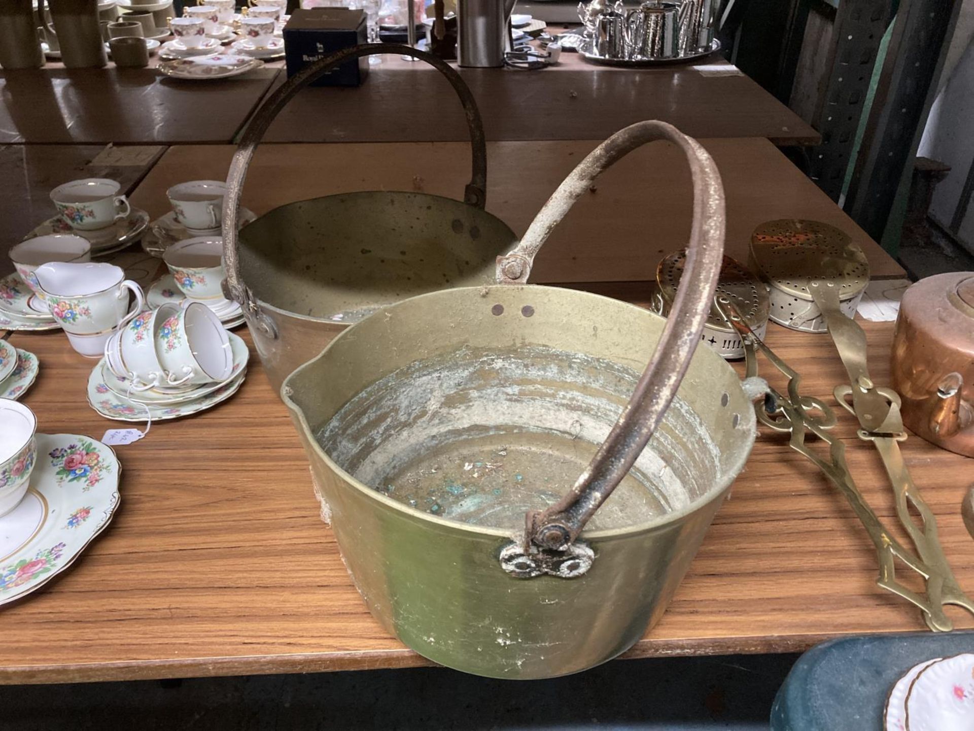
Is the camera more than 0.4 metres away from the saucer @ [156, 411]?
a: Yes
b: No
a
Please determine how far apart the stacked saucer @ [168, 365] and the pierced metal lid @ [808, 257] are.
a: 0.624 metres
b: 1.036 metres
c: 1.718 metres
a
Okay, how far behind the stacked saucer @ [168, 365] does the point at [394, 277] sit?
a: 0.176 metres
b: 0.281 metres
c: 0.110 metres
a
